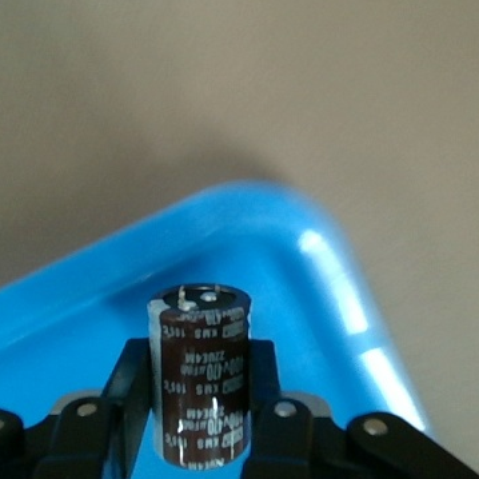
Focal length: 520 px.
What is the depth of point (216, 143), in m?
0.192
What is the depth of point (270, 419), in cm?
11.4
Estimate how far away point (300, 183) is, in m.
0.196
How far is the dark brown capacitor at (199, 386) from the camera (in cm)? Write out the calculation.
Actual span ≈ 5.1 cm
Endpoints: (199, 284), (199, 470)
Span in the image = 470 − 284 = 186 px
Distance from the camera = focal length × actual span ÷ span in the image = 520 × 5.1 ÷ 186 = 14.3 cm
